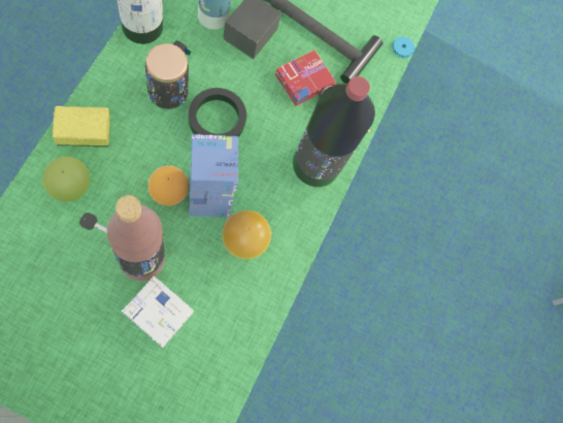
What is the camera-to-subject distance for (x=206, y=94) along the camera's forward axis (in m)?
1.190

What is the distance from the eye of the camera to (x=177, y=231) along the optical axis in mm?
1138

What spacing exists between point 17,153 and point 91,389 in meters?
1.008

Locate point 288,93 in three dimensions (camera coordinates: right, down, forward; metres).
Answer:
(0.012, -0.218, 1.232)

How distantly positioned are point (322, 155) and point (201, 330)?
34.5 cm

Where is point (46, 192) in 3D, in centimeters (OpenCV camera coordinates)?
(-39.4, -3.2, 112.6)

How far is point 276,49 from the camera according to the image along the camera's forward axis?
1.262m

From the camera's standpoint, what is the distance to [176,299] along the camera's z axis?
1078 millimetres

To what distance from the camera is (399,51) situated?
4.224ft

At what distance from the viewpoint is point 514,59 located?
7.093 ft

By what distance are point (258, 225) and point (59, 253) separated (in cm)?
33.0

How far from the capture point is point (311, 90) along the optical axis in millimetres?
1217

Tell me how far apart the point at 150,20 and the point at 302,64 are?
285mm

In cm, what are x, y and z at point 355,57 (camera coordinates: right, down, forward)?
(13.9, -29.1, 125.6)

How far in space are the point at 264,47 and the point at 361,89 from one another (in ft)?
1.317

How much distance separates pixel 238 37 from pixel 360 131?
36.7cm

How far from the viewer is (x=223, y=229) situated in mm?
1105

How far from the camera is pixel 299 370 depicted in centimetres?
179.4
